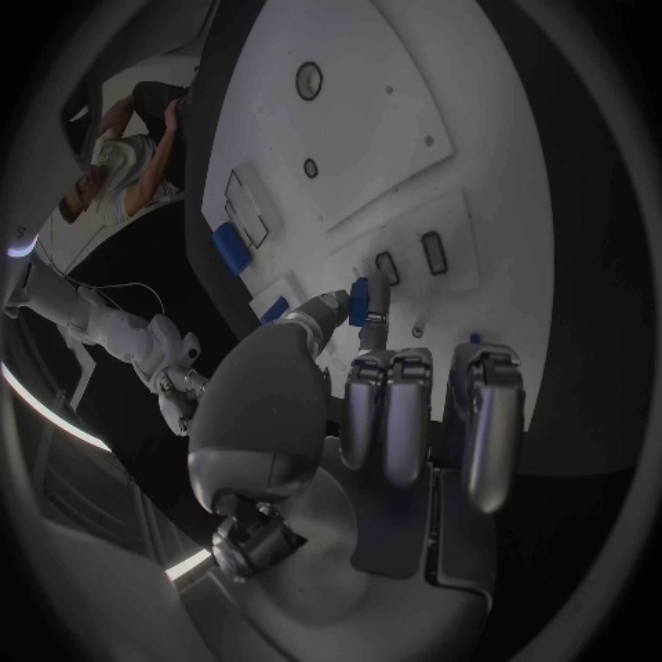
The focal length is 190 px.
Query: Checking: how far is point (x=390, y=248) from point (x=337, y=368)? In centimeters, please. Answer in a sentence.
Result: The Euclidean distance from point (x=390, y=248) to point (x=337, y=368) measures 20.8 cm.
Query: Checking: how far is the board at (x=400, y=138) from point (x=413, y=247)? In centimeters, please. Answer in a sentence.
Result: The Euclidean distance from the board at (x=400, y=138) to point (x=413, y=247) measures 5.6 cm.
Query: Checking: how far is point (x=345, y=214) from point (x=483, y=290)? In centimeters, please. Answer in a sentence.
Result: The Euclidean distance from point (x=345, y=214) to point (x=483, y=290) measures 10.9 cm.
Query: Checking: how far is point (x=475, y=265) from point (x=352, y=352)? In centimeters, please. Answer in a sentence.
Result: The Euclidean distance from point (x=475, y=265) to point (x=352, y=352) measures 17.9 cm.
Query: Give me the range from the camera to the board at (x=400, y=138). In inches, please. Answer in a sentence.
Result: The board at (x=400, y=138) is at a depth of 3.2 in.
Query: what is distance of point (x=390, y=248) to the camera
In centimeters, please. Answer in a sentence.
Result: The camera is separated from point (x=390, y=248) by 12.7 cm.
